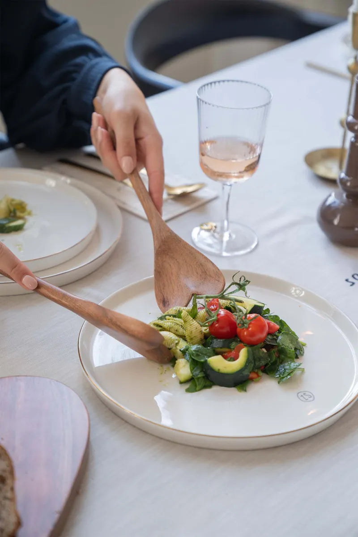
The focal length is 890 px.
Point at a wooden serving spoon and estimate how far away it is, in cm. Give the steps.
Location: (174, 255)
Endpoints: (93, 100), (193, 293)
Span in pixels = sqrt((193 - 93)**2 + (293 - 100)**2) = 217 px
True span ~ 22.6 cm
Depth = focal length * true span / span in pixels = 890 * 22.6 / 217 = 92.7 cm
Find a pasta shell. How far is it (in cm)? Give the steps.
Location: (169, 326)
Endpoints: (149, 322), (185, 329)
Span in pixels = sqrt((185 - 149)**2 + (329 - 322)**2) = 37 px
True span ~ 3.4 cm
Depth = focal length * true span / span in pixels = 890 * 3.4 / 37 = 81.8 cm
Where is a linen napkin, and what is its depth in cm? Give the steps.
Location: (128, 192)
Endpoints: (44, 166), (213, 198)
Span in pixels = sqrt((213 - 44)**2 + (198 - 166)**2) = 172 px
True span ~ 21.8 cm
Depth = focal length * true span / span in pixels = 890 * 21.8 / 172 = 112.8 cm
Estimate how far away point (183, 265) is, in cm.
92.6
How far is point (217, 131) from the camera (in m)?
0.988
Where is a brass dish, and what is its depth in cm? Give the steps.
Location: (325, 162)
Endpoints: (304, 160), (344, 160)
Span in pixels = 344 - 304 = 40 px
True span ~ 5.3 cm
Depth = focal length * true span / span in pixels = 890 * 5.3 / 40 = 117.9 cm
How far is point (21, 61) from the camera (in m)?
1.252
